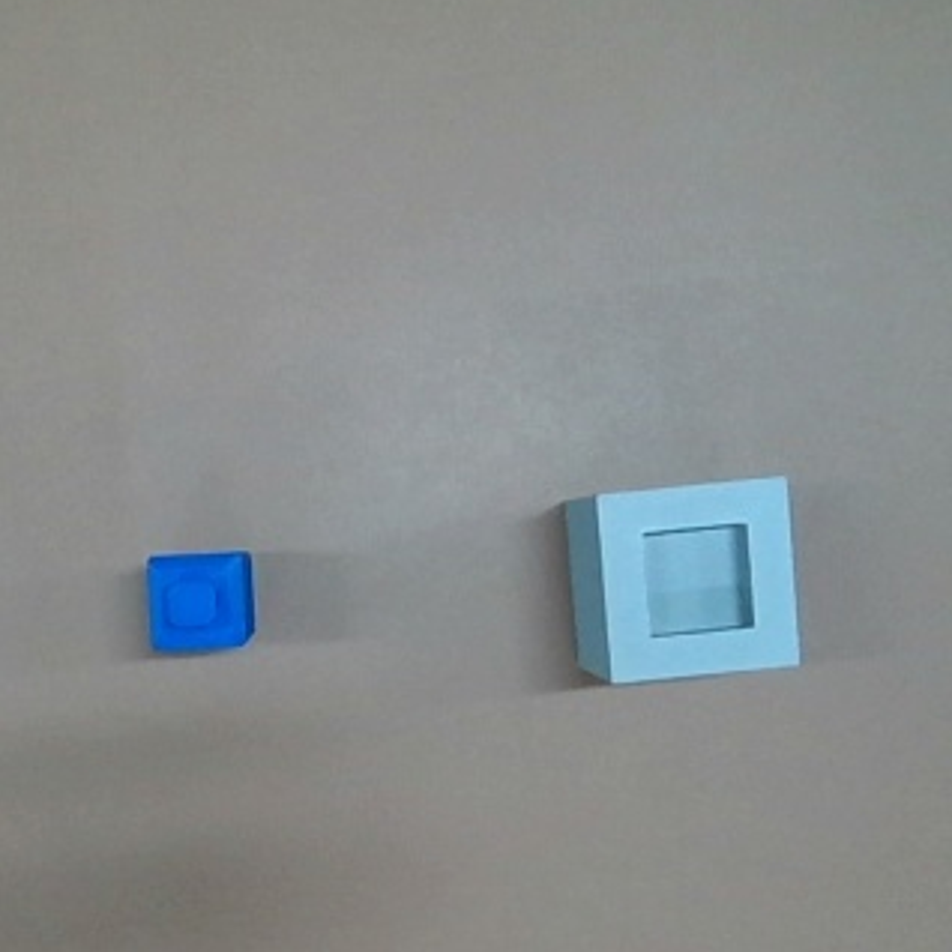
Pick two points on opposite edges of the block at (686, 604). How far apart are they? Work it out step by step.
Physical size ≈ 8.8 cm
Edges: (675, 490), (693, 675)
Size in the image = √((693 − 675)² + (675 − 490)²) = 186 px
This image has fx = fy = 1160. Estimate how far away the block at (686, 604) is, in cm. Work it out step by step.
Distance from the camera = focal length × physical size / size in the image = 1160 × 8.8 / 186 = 54.9 cm
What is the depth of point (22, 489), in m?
0.624
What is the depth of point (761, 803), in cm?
63.4
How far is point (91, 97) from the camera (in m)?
0.608
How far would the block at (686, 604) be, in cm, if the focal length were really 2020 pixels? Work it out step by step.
Distance from the camera = focal length × physical size / size in the image = 2020 × 8.8 / 186 = 95.6 cm
